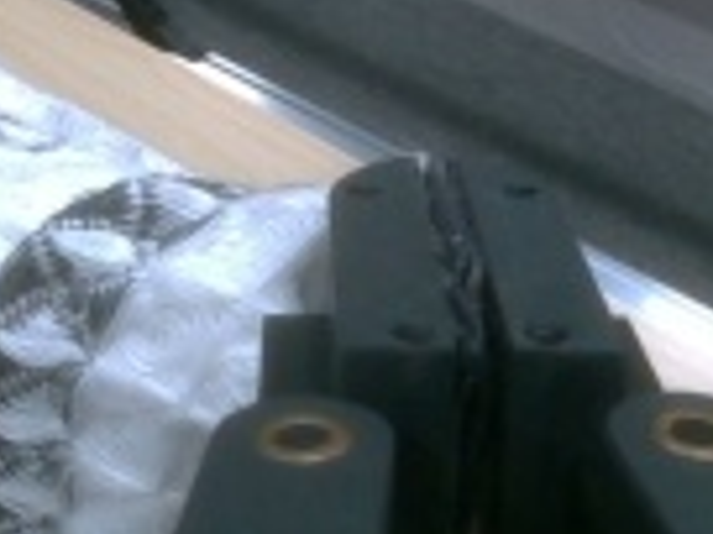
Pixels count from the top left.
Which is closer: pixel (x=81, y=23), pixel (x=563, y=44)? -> Pixel (x=81, y=23)
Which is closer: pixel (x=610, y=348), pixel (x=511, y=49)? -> Pixel (x=610, y=348)
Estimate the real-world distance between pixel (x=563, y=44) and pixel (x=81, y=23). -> 47.9 inches
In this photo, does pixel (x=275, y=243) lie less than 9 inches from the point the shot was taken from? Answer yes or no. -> Yes
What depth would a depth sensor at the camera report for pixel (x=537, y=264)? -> 3.5 inches
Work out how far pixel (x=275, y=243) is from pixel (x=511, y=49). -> 65.1 inches
